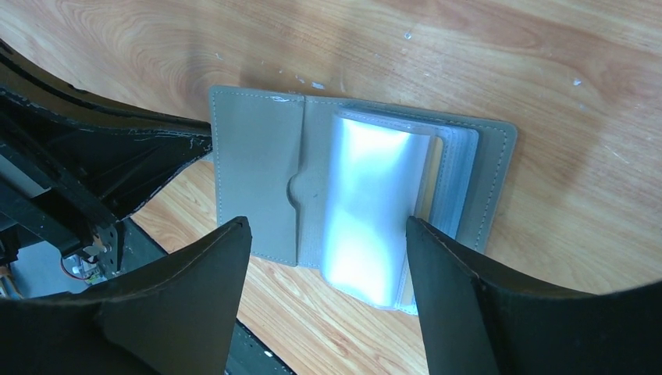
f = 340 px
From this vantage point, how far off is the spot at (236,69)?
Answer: Looks like 21.1 cm.
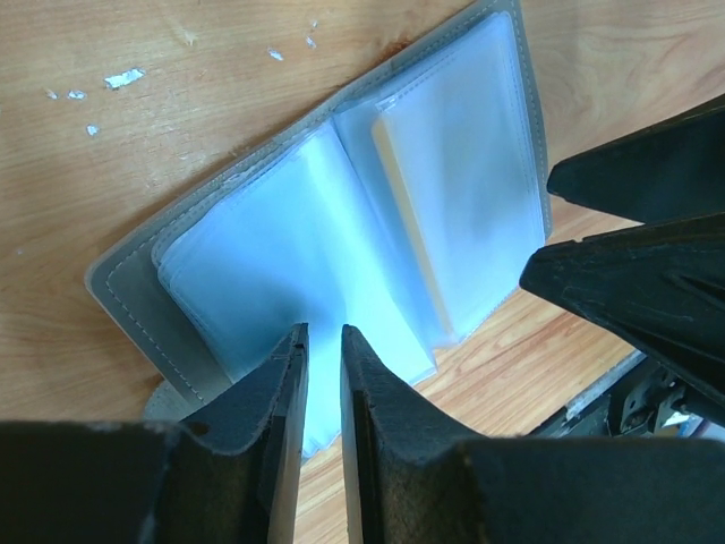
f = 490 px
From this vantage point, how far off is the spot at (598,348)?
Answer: Looks like 29.6 cm.
